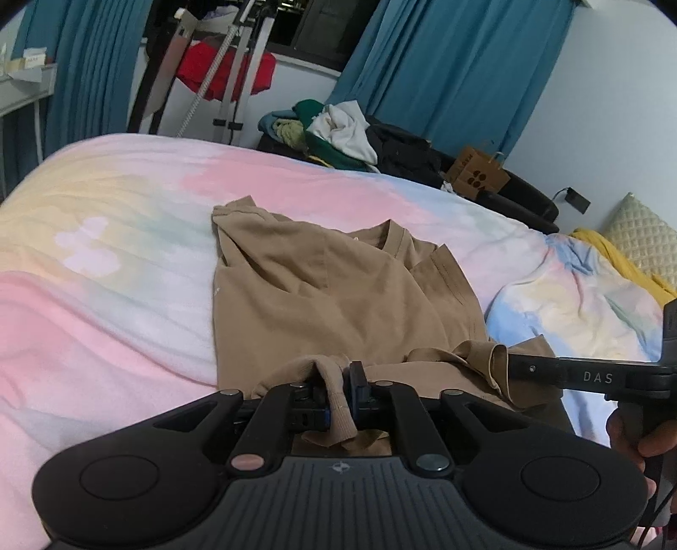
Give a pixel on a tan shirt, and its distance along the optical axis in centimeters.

<322, 291>, 26 cm

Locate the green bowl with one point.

not visible

